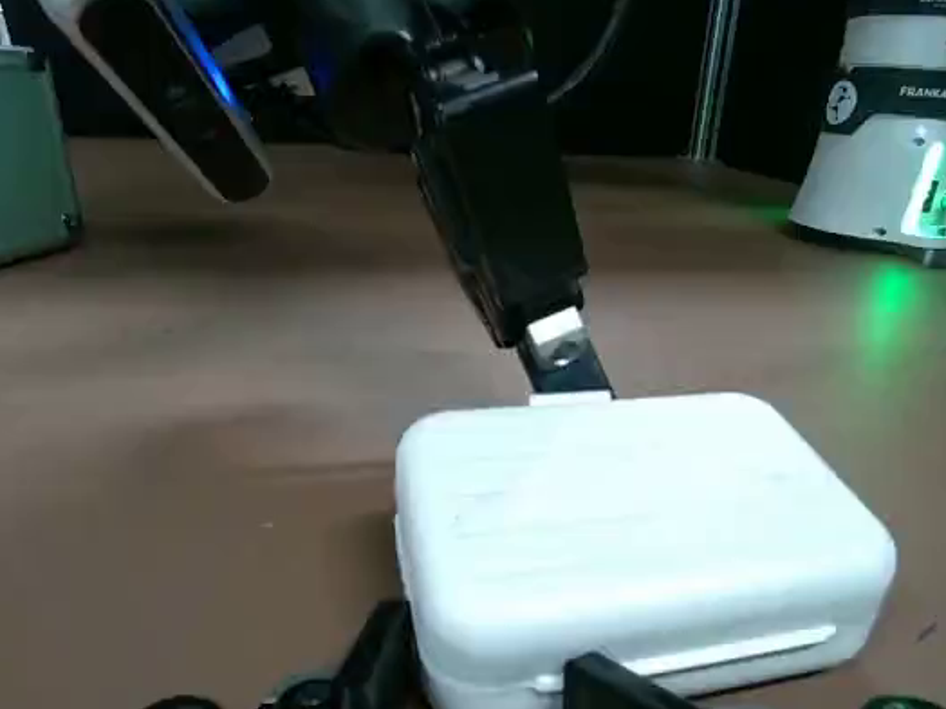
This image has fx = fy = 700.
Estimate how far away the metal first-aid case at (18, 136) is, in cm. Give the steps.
Actual size ≈ 12.2 cm
Opposite edges: (18, 47), (18, 258)
Size in pixels = 258 - 47 = 211 px
Depth = focal length * actual size / size in pixels = 700 * 12.2 / 211 = 40.5 cm
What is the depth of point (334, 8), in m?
0.163
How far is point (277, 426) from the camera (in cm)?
26.3
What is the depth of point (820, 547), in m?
0.148
